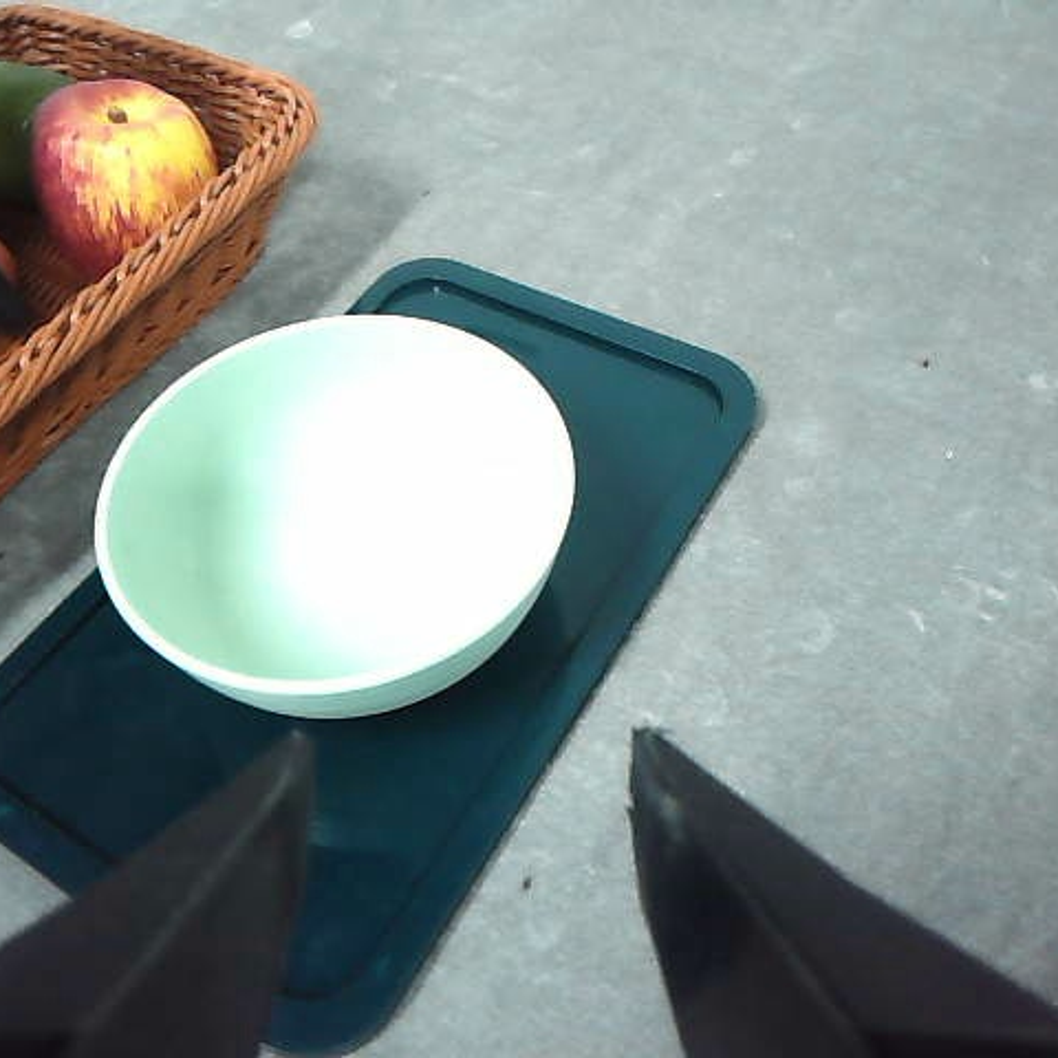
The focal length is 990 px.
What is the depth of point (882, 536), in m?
0.328
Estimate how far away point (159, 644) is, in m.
0.257
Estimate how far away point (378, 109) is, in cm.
49.5
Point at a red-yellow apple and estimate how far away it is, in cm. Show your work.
Position in the image: (122, 153)
Edge pixels: (43, 211), (180, 101)
Size in the image = √((180 - 43)² + (211 - 101)²) = 176 px
True size ≈ 6.6 cm
Distance = focal length × true size / size in the image = 990 × 6.6 / 176 = 37.1 cm
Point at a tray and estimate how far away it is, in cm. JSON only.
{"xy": [87, 739], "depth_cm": 30.4}
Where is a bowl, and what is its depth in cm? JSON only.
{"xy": [331, 516], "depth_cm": 33.7}
